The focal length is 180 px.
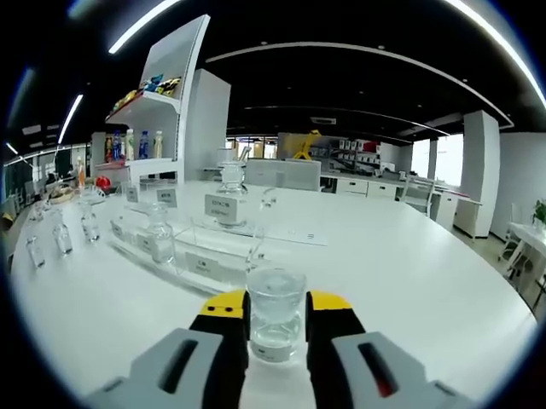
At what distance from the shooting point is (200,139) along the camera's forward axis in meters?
2.70

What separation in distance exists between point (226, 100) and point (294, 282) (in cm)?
390.6

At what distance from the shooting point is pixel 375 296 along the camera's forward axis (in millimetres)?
195

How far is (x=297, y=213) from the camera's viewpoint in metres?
0.56

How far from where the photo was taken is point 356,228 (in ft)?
1.46

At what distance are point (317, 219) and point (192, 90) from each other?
3.10 meters

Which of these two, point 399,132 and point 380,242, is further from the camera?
point 399,132

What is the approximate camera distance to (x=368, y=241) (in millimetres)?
370

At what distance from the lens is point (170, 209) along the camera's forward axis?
0.24 meters

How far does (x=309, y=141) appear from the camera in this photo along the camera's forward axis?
2.39m

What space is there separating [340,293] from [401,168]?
5994 mm

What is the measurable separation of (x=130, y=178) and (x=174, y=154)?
1.126 feet

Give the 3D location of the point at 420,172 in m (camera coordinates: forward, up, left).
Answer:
(4.005, 0.947, -4.070)

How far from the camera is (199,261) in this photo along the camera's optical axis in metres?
0.19

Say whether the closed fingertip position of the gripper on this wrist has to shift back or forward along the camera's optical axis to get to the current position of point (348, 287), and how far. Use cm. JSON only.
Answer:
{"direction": "forward", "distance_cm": 9.2}

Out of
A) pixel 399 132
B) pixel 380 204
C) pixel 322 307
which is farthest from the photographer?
pixel 399 132

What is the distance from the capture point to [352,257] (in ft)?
0.99

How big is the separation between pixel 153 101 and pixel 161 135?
0.785ft

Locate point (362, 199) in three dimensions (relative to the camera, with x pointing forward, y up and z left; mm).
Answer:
(837, 26, -411)

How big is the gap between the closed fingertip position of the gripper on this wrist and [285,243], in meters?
0.23

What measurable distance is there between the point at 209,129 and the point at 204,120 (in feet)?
0.66

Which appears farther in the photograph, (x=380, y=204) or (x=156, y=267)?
(x=380, y=204)

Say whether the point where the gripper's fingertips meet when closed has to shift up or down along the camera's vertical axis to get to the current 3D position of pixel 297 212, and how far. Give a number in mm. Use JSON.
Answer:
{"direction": "up", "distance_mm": 32}

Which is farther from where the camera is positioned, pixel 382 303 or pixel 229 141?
pixel 229 141

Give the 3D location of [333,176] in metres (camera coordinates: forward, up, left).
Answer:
(2.221, 0.363, -0.681)

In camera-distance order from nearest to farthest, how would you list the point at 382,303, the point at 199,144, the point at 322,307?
the point at 322,307, the point at 382,303, the point at 199,144

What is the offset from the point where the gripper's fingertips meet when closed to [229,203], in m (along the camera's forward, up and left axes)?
(0.095, 0.058, 0.076)
